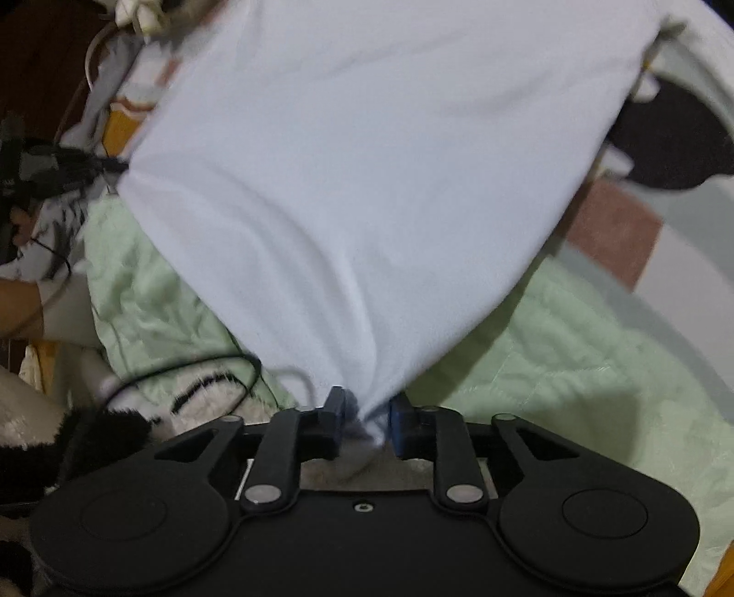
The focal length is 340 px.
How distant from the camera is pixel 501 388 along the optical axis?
15.6cm

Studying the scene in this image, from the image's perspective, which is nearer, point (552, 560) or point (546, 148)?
point (552, 560)

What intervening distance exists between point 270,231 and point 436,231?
3.39 inches

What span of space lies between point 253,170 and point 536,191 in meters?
0.158

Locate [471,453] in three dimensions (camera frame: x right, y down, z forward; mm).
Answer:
(25, 31, 70)

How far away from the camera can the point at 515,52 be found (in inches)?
4.95

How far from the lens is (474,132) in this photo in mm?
134

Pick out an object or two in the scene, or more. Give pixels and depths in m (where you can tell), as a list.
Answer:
- black cable (183,367)
- pale green quilt (573,358): 0.142 m

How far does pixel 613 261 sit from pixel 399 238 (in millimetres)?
112

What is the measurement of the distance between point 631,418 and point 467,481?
0.440 feet

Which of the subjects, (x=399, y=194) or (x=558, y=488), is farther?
(x=399, y=194)

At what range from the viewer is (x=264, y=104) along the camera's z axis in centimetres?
19.7

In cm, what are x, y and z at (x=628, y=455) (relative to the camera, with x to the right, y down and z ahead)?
(13.7, 7.0, 12.4)

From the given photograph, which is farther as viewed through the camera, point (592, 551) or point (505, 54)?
point (505, 54)

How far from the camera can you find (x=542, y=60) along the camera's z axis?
12.2 cm

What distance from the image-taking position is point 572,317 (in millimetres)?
143

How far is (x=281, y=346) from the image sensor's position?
6.05 inches

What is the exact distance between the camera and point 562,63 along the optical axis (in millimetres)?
121
